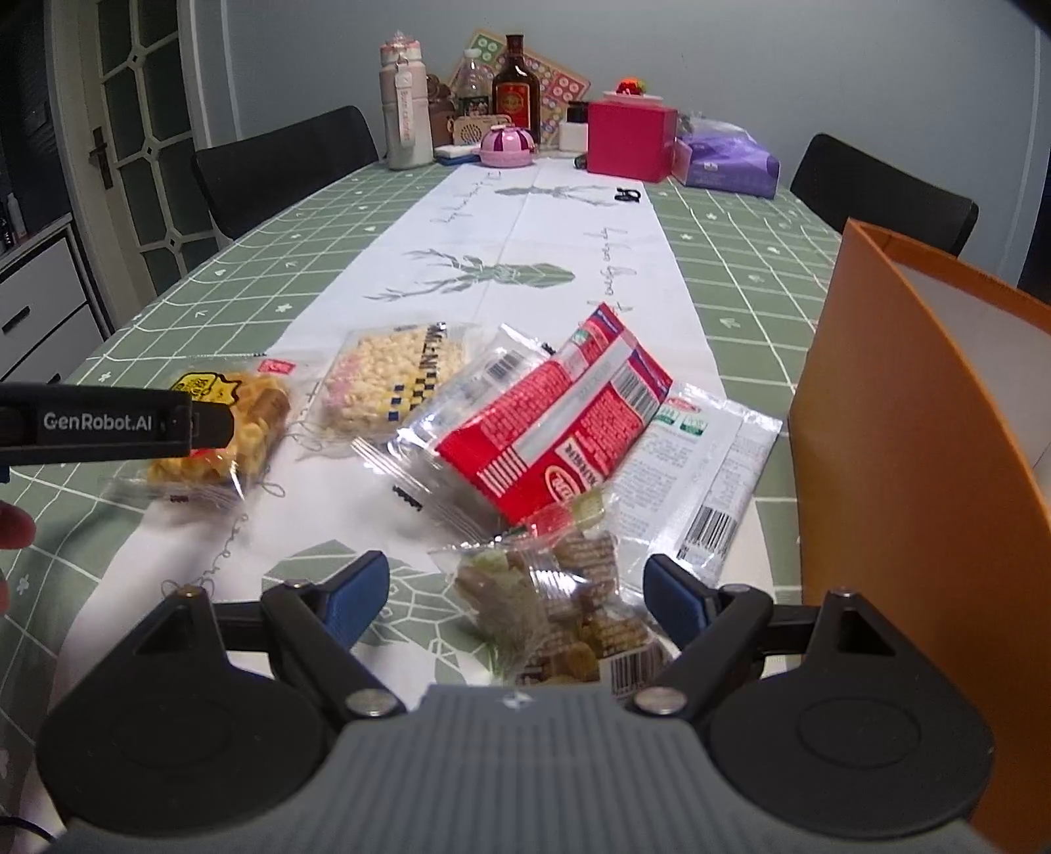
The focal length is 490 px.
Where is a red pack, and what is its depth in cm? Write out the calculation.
Pixel: (556, 434)
Opposite edges: (523, 379), (606, 478)
Apparent size = √((606 - 523)² + (478 - 379)²) = 129 px
Real size ≈ 5.4 cm
Depth = focal length × real size / apparent size = 490 × 5.4 / 129 = 20.5 cm
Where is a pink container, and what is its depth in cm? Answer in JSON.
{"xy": [505, 146], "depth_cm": 68.3}
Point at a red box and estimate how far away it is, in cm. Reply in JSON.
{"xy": [629, 137], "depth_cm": 61.6}
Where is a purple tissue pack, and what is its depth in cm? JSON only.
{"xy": [716, 155], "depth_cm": 60.0}
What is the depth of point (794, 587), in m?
0.171
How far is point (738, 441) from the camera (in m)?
0.220
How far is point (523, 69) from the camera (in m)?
0.783
